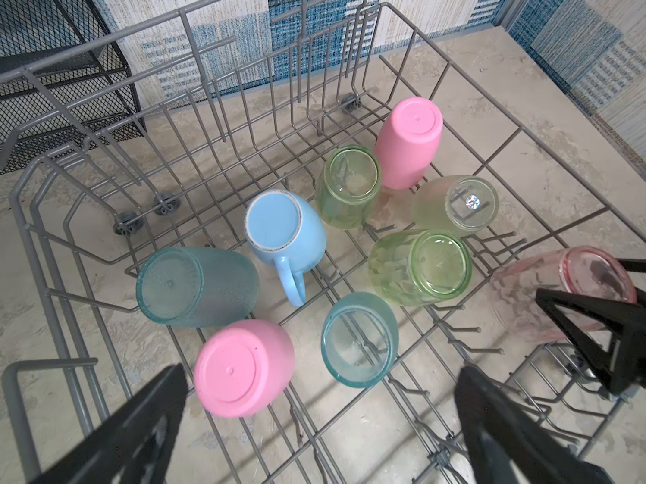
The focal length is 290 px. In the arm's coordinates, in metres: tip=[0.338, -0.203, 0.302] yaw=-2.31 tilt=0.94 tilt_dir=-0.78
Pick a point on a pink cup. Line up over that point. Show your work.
Pink cup: pixel (411, 129)
Spot straight below the gripper: (300, 378)
Error right in the image ≈ 0.117 m
Error up in the image ≈ 0.232 m
Image right, in the arm's axes = (cos(yaw), sin(yaw)) = (cos(-2.31), sin(-2.31)) = (-0.674, -0.739)
Image up, in the arm's axes = (-sin(yaw), cos(yaw)) = (0.739, -0.674)
Move = error right × image right + error up × image up = 0.117 × (-0.674, -0.739) + 0.232 × (0.739, -0.674) = (0.093, -0.243) m
Goal = tip + move = (0.338, -0.203) + (0.093, -0.243) = (0.431, -0.446) m
Distance to move = √(0.093² + (-0.243)²) = 0.260 m
Lined up before the move (within 0.02 m)? 0.260 ≥ 0.02, so no
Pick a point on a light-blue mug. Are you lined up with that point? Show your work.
Light-blue mug: pixel (282, 222)
Spot straight below the gripper: (300, 378)
Error right in the image ≈ -0.023 m
Error up in the image ≈ 0.123 m
Image right, in the arm's axes = (cos(yaw), sin(yaw)) = (cos(-2.31), sin(-2.31)) = (-0.674, -0.739)
Image up, in the arm's axes = (-sin(yaw), cos(yaw)) = (0.739, -0.674)
Move = error right × image right + error up × image up = -0.023 × (-0.674, -0.739) + 0.123 × (0.739, -0.674) = (0.106, -0.066) m
Goal = tip + move = (0.338, -0.203) + (0.106, -0.066) = (0.444, -0.269) m
Distance to move = √(0.106² + (-0.066)²) = 0.125 m
Lined up (within 0.02 m)? 0.125 ≥ 0.02, so no
